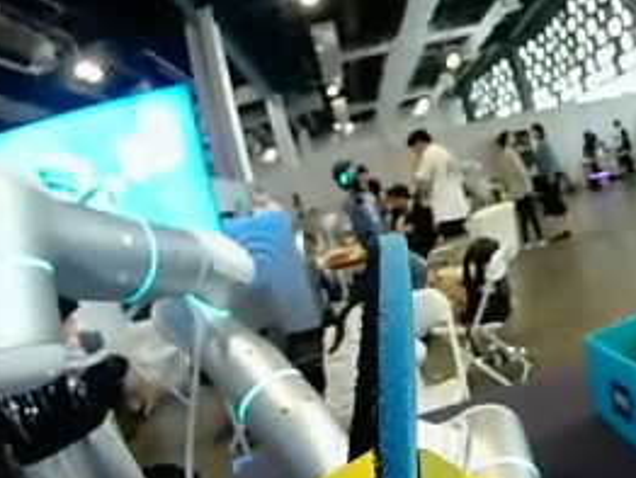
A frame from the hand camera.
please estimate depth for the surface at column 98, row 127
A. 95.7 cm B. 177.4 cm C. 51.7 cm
B
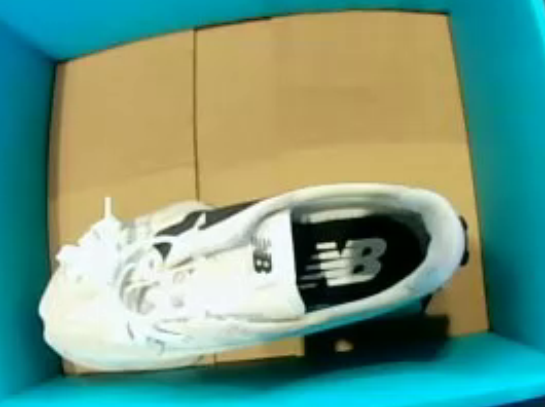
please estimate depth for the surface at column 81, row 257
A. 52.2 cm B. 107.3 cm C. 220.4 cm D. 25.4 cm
D
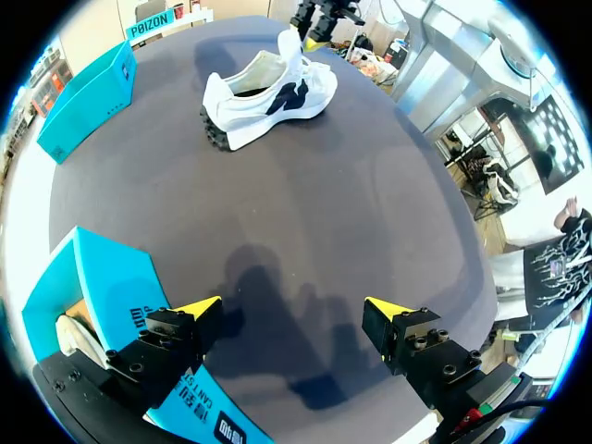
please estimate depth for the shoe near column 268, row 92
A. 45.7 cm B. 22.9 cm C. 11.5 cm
B
